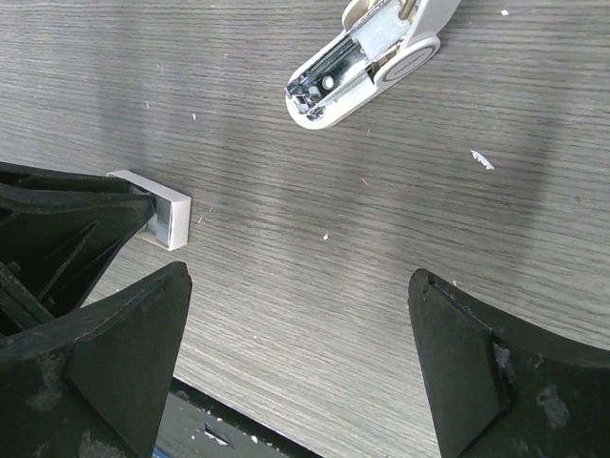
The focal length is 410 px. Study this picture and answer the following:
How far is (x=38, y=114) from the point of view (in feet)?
0.92

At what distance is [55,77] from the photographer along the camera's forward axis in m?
0.26

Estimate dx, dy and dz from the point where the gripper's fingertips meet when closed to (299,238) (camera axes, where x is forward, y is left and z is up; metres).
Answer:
(0.053, 0.000, 0.013)

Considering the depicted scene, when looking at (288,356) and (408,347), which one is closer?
(408,347)

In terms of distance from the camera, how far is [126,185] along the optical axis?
0.755 ft

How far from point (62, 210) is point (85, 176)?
1.72 inches

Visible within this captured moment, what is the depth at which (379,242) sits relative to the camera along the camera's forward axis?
183 millimetres

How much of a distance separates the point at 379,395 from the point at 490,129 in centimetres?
13.3

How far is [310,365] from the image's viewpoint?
0.715 feet

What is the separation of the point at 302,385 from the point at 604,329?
0.467 feet

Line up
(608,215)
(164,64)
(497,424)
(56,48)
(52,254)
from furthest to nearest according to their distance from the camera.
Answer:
(56,48) → (164,64) → (52,254) → (608,215) → (497,424)

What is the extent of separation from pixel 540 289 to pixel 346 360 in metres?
0.10

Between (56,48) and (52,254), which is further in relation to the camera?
(56,48)

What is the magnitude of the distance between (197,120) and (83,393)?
16.4 cm

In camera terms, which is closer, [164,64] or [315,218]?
[315,218]

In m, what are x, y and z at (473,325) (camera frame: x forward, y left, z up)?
(0.091, -0.037, -0.022)

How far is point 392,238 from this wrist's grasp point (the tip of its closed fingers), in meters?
0.05

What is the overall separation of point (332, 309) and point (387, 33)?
124 mm

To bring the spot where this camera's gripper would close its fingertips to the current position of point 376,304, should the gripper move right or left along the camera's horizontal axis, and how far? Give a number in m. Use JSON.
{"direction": "right", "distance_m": 0.036}

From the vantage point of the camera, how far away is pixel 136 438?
104mm

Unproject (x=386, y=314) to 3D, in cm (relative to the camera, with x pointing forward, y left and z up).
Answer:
(19.0, -3.8, -3.9)

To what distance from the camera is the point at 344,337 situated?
204mm

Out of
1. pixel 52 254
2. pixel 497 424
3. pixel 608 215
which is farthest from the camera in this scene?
pixel 52 254

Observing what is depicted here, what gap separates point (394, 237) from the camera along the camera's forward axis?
18.0 cm

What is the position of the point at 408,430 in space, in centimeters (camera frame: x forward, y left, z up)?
(19.9, -5.0, -9.8)

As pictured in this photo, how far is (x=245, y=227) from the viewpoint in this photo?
218 millimetres

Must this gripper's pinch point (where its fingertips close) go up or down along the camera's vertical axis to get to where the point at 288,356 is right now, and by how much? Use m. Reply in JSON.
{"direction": "down", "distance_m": 0.052}
